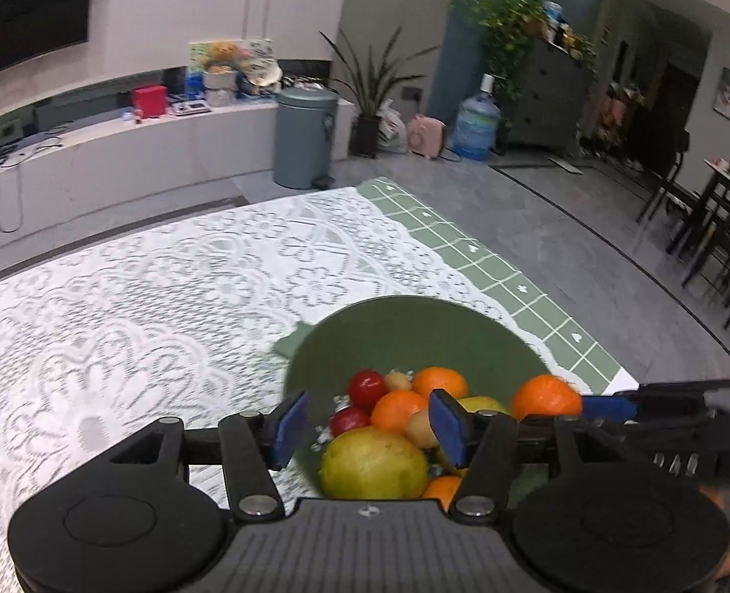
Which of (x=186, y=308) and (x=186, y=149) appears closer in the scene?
(x=186, y=308)

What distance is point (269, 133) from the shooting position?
4.823 ft

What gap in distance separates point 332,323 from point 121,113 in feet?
5.408

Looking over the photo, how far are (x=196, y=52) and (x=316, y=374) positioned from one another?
165.6 cm

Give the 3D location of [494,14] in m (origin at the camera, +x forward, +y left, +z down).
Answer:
(1.818, -0.850, -1.896)

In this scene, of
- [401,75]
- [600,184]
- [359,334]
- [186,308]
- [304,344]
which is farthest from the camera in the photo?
[600,184]

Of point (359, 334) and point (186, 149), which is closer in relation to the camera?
point (359, 334)

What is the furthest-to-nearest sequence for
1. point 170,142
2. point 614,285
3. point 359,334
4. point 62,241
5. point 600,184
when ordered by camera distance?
point 600,184, point 614,285, point 170,142, point 62,241, point 359,334

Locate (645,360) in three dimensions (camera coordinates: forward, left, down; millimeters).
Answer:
(1058, -1034, 225)

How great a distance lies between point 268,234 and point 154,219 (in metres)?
1.023

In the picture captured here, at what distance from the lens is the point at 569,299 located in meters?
1.239

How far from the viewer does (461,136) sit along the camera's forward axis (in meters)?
2.190

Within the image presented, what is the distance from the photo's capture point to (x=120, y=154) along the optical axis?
3.696 ft

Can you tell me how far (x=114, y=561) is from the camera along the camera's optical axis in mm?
36

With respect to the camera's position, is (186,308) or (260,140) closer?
(186,308)

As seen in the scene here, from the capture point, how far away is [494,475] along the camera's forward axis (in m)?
0.069

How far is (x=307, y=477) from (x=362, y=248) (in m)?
0.346

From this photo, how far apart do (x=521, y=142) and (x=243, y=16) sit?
217.1cm

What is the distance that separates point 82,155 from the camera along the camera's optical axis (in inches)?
40.10

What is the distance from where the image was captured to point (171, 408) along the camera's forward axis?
10.51 inches

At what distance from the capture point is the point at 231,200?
138.2 centimetres

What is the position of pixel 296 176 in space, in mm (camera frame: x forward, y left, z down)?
(1485, 287, -504)

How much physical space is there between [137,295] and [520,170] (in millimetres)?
2550
